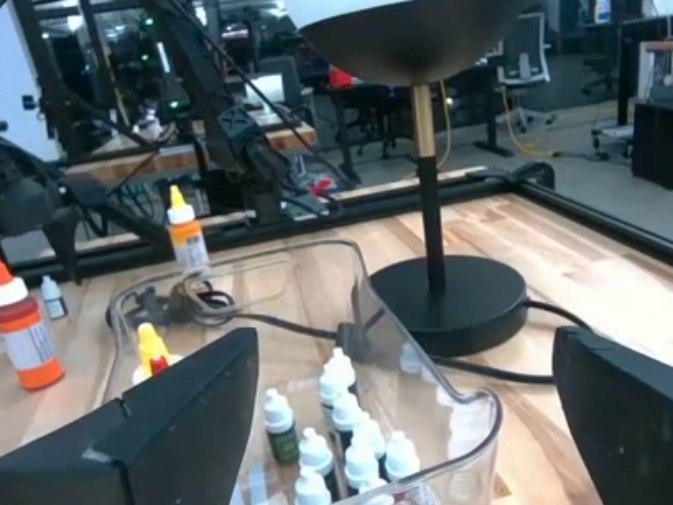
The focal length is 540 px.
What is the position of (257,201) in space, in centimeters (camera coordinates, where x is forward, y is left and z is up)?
(74.8, 10.7, 6.9)

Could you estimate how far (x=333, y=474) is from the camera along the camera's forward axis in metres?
0.28

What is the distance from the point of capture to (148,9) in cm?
62.8

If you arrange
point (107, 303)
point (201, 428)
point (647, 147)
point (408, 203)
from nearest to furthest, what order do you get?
point (201, 428)
point (107, 303)
point (408, 203)
point (647, 147)

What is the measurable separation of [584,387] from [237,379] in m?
0.06

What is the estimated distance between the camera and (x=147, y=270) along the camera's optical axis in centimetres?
71.7

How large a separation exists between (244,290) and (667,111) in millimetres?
3384

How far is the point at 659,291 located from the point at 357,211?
0.42 metres

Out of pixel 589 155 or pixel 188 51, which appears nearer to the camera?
pixel 188 51

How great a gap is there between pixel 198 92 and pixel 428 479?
1.949 feet

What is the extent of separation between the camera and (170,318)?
55.0 cm

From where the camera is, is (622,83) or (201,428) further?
(622,83)

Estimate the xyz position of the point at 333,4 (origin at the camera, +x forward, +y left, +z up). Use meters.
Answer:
(0.346, 0.002, 0.158)

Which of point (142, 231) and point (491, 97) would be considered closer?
point (142, 231)

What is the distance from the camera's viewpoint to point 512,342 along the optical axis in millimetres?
422

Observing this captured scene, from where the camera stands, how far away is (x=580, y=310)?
452 millimetres

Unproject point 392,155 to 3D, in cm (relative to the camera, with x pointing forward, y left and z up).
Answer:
(389.2, -41.1, 69.9)

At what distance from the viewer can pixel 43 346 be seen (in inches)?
18.58

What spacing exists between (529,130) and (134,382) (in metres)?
4.34

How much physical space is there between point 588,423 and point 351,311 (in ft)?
1.35

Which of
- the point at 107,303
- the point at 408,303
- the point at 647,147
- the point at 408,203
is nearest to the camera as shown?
the point at 408,303

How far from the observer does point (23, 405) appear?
45.5cm

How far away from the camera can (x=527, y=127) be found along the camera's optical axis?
425.2cm
